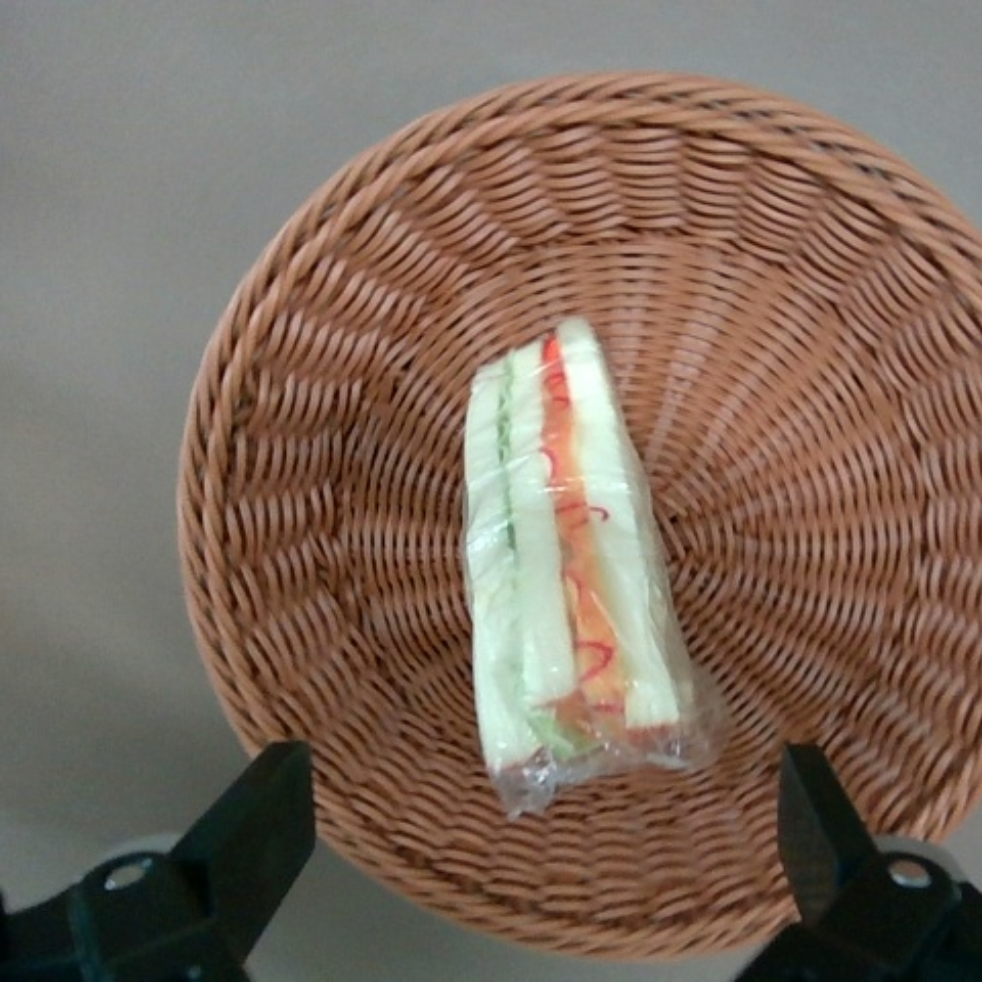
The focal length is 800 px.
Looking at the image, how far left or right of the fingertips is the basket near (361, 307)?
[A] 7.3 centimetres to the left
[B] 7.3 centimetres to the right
A
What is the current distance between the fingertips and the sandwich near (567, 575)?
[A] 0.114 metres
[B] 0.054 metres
B
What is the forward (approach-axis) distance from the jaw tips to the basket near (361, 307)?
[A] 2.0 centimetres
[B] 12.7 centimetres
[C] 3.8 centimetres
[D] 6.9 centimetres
B
